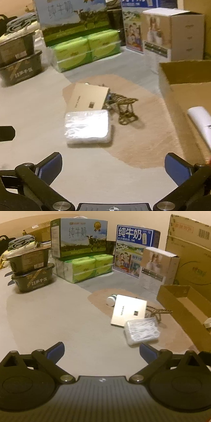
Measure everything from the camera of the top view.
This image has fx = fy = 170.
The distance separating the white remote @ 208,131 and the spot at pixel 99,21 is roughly 22.9 inches.
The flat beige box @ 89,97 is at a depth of 14.6 inches.
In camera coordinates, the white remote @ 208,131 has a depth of 10.7 inches.
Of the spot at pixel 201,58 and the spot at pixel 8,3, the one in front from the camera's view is the spot at pixel 201,58.
